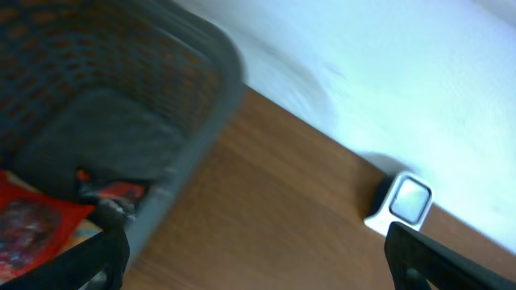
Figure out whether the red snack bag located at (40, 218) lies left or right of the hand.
left
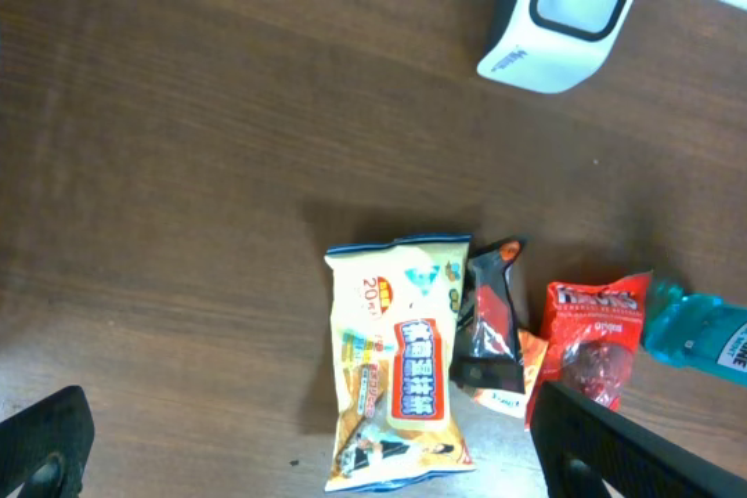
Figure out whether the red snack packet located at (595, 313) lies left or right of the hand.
right
